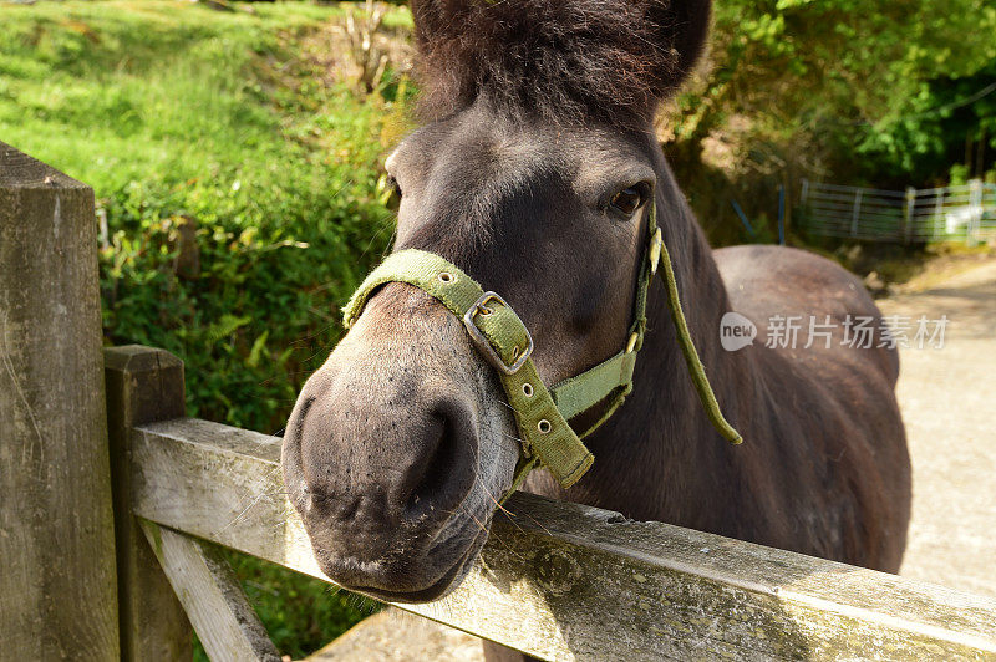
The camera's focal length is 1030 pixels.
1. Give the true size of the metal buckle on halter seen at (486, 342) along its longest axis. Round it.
Around 5 centimetres, longest side.
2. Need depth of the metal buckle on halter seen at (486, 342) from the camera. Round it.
Roughly 62 centimetres from the viewpoint.
